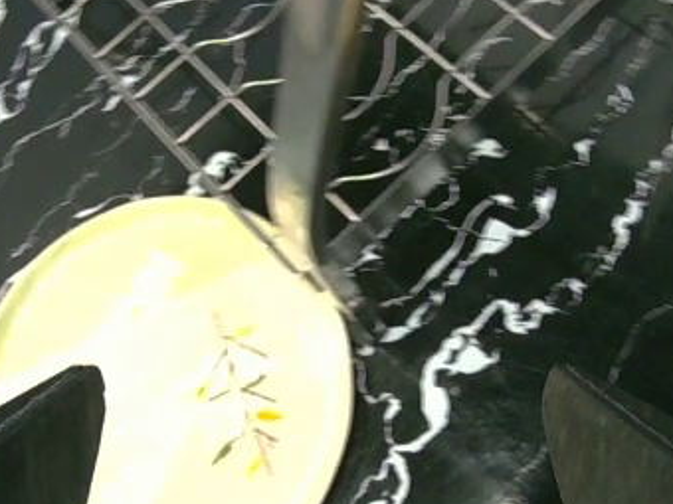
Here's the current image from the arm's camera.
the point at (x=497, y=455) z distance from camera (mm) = 349
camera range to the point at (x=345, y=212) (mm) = 404
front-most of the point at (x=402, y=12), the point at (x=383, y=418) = point at (x=383, y=418)
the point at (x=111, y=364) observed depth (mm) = 403
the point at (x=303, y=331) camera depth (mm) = 382
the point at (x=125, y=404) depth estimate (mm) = 394
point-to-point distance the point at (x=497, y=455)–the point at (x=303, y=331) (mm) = 109
